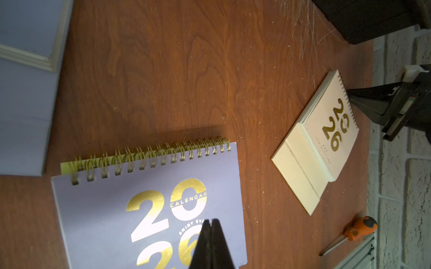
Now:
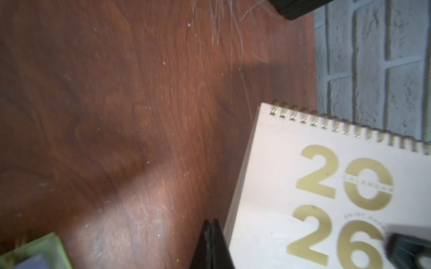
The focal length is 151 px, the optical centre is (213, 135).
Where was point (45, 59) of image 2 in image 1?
[233, 59]
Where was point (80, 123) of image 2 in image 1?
[239, 92]
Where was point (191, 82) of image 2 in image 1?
[285, 80]
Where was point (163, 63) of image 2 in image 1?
[274, 67]
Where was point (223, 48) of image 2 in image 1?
[304, 61]
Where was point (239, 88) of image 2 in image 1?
[311, 90]
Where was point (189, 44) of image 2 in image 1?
[287, 57]
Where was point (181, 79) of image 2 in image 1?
[281, 78]
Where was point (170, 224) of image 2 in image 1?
[264, 165]
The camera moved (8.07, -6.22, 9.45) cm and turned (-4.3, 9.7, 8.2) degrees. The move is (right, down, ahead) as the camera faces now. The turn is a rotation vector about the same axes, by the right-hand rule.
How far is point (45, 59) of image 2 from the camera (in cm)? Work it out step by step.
Match in image 1: (233, 59)
Lens distortion: small, but non-square pixels can throw off triangulation
Depth by eye ≈ 9.0 cm
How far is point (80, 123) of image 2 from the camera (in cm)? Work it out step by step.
Match in image 1: (239, 92)
Lens distortion: small
With the camera's turn undone = (239, 92) rotated by (4.3, -9.7, -8.2) degrees = (206, 79)
Shift in x = 206 − 80 = 126 px
Pixels from centre = 206 − 213 = -7 px
Depth = (focal length × move right − pixels from centre × move ahead) ÷ shift = (151 × 8.07 − (-7) × 9.45) ÷ 126 = (1218.57 − (-66.15)) ÷ 126 = 1284.72 ÷ 126 = 10.2 cm
